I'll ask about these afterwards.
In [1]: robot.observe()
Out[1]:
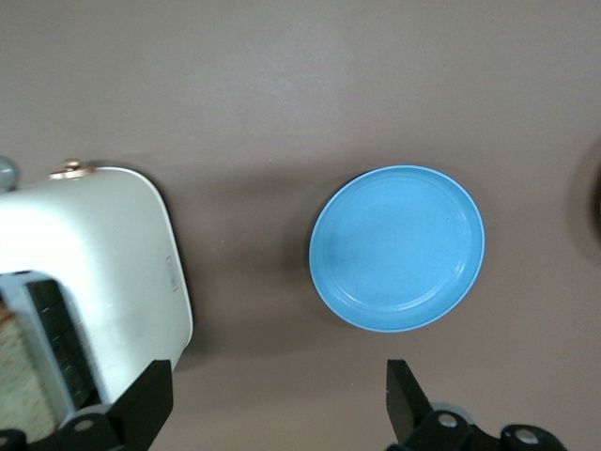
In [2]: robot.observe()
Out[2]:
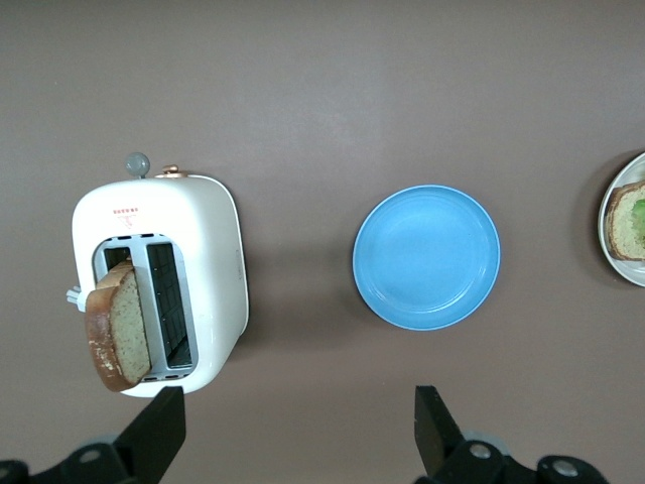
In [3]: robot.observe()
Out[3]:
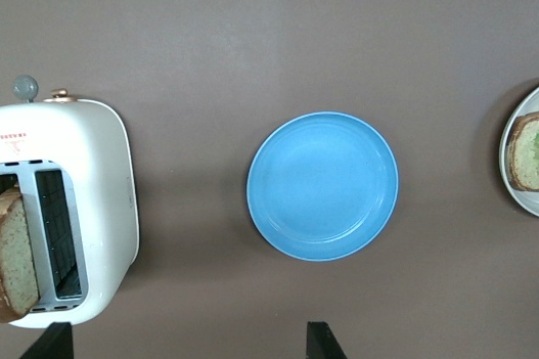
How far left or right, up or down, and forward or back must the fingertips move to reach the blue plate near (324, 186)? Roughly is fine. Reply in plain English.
Travel 16cm right, 2cm up and 37cm forward.
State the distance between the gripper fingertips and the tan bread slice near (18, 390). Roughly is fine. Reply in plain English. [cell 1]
Close to 23cm.
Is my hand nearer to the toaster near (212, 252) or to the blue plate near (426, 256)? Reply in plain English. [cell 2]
Should be the toaster.
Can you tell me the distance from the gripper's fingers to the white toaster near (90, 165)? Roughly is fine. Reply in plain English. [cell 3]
About 24cm straight-line.
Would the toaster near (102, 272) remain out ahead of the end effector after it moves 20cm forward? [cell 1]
No.
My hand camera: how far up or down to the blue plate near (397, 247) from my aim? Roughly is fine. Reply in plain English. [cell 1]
Nudge it 2cm up.
